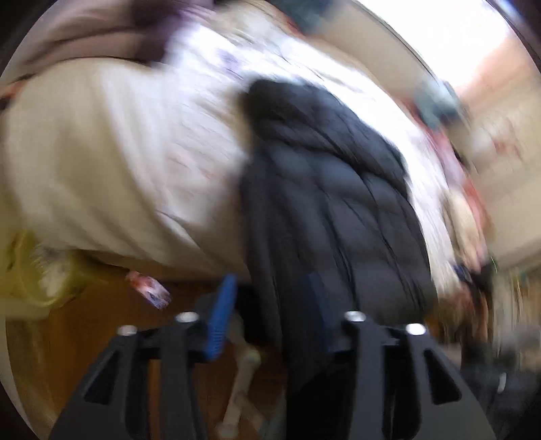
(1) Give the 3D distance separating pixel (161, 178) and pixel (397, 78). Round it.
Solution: Around 165 cm
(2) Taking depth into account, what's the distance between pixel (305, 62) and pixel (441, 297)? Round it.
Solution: Around 106 cm
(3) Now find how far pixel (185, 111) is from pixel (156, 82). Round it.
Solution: Around 7 cm
